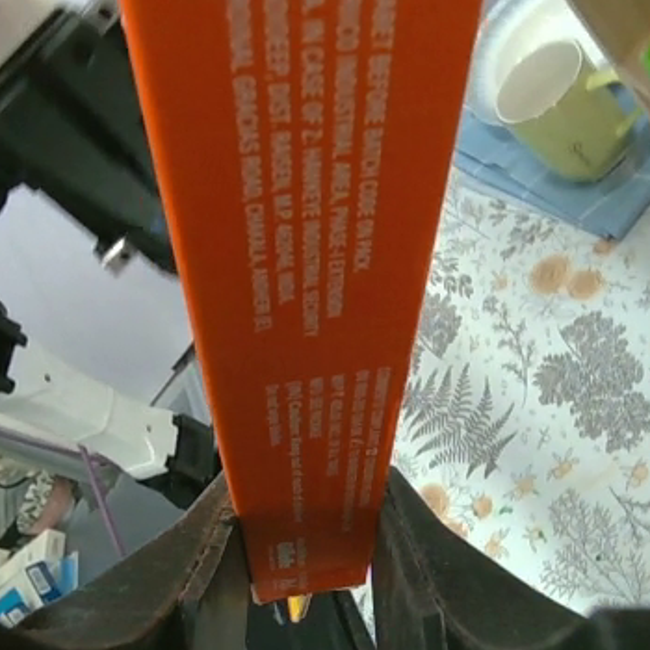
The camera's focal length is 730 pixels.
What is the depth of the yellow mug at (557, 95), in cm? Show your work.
Real size ~ 12.3 cm
Edge pixels: (521, 59), (621, 159)
Size in pixels = sqrt((621 - 521)**2 + (159 - 59)**2) = 141 px
Depth = focal length * real size / size in pixels = 730 * 12.3 / 141 = 63.7 cm
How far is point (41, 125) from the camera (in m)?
0.276
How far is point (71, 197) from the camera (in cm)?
30.3
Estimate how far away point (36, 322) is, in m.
0.980
